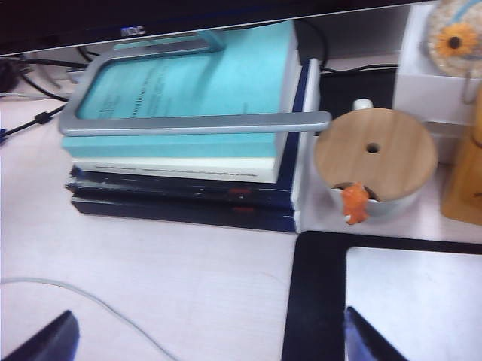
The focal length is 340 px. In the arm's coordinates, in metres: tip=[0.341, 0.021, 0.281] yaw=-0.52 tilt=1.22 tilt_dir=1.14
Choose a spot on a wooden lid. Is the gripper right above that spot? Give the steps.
Wooden lid: pixel (374, 154)
Spot straight below the gripper: below the picture
Gap right in the picture ≈ 0.086 m
Gap up in the picture ≈ 0.178 m
Picture right, in the arm's axes = (cos(yaw), sin(yaw)) = (cos(-0.52), sin(-0.52)) = (0.868, -0.497)
Picture up, in the arm's axes = (-sin(yaw), cos(yaw)) = (0.497, 0.868)
Move = gap right * picture right + gap up * picture up = 0.086 * (0.868, -0.497) + 0.178 * (0.497, 0.868) = (0.163, 0.112) m
Target = tip + move = (0.341, 0.021) + (0.163, 0.112) = (0.504, 0.133) m
Length of the move = sqrt(0.163^2 + 0.112^2) = 0.198 m
Lined up (within 0.02 m)? 0.198 >= 0.02, so no
